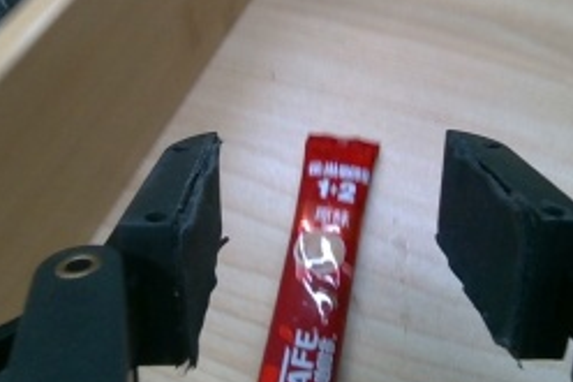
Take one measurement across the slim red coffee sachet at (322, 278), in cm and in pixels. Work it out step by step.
Physical span ~ 2.1 cm
Opposite edges: (282, 270), (349, 284)
Span in pixels = sqrt((349 - 282)**2 + (284 - 270)**2) = 68 px
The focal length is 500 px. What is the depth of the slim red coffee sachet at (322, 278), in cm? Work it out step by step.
Distance from the camera = focal length * physical span / span in pixels = 500 * 2.1 / 68 = 15.4 cm
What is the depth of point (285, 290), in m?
0.153
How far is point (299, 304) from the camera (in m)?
0.151
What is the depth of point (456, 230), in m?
0.094
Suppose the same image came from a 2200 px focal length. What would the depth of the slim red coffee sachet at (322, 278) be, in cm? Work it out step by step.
Distance from the camera = focal length * physical span / span in pixels = 2200 * 2.1 / 68 = 67.9 cm
